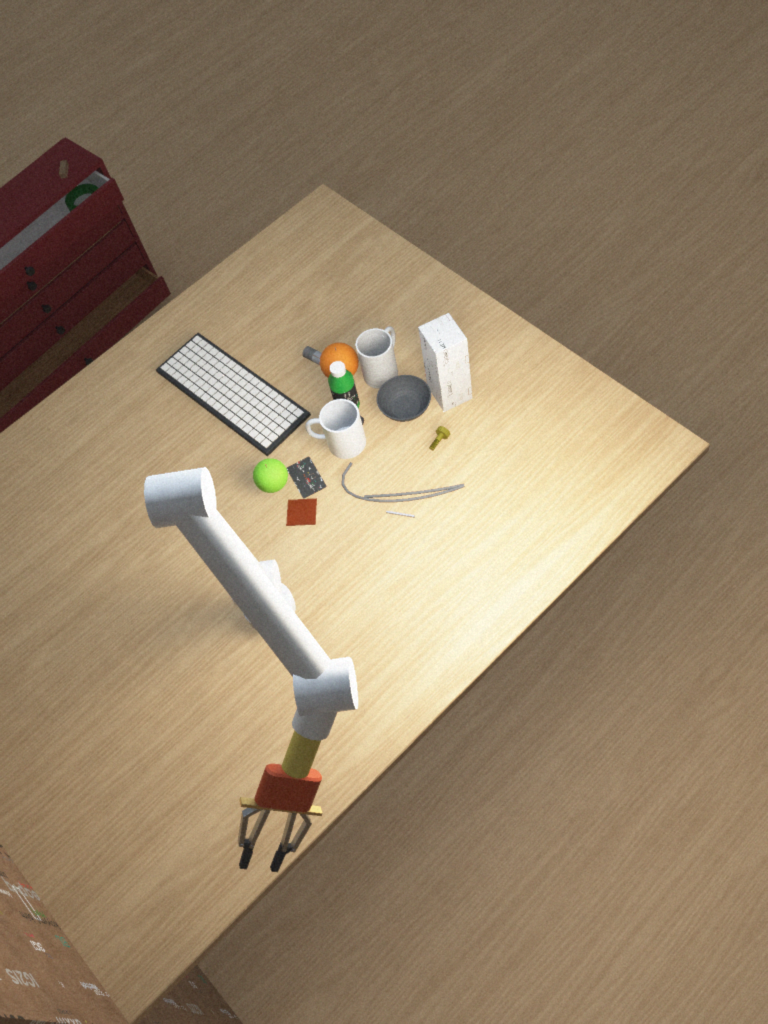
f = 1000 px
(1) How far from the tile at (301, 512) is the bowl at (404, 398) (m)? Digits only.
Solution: 0.33
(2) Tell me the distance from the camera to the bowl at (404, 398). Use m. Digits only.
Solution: 2.08
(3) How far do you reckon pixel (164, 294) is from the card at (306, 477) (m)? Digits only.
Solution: 1.62
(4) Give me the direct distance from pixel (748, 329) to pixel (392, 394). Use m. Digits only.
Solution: 1.49
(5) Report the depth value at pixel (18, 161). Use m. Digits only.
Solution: 3.86
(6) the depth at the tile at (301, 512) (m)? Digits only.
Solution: 1.98
